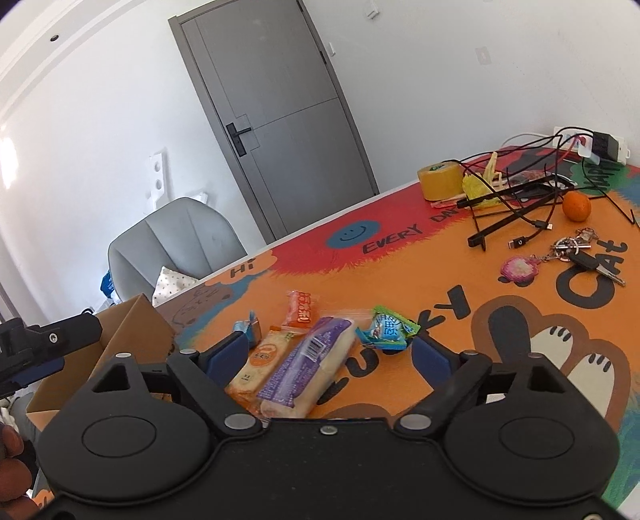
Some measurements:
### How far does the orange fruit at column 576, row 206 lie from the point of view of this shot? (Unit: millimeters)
approx. 259 millimeters

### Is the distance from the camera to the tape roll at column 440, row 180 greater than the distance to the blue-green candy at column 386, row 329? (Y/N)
Y

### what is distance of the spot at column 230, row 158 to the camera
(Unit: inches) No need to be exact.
approx. 66 inches

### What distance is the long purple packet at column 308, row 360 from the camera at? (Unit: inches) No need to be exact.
approx. 9 inches

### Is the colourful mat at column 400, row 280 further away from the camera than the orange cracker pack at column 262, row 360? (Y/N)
Y

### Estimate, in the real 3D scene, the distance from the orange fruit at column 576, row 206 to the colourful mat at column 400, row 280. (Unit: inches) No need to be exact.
approx. 9 inches

